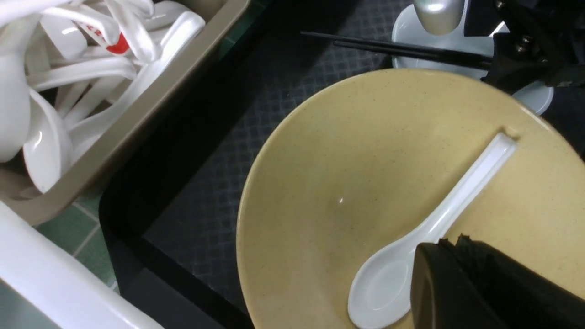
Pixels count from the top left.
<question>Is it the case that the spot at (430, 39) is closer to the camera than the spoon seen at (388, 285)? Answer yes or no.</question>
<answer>No.</answer>
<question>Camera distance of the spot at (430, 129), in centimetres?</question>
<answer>30.3 centimetres.</answer>
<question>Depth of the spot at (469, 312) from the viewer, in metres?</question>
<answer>0.082 metres.</answer>
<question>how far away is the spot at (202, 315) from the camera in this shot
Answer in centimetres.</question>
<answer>27.8 centimetres.</answer>
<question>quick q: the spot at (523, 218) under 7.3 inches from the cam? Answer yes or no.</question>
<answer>No.</answer>
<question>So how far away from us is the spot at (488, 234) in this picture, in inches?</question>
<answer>11.8 inches.</answer>
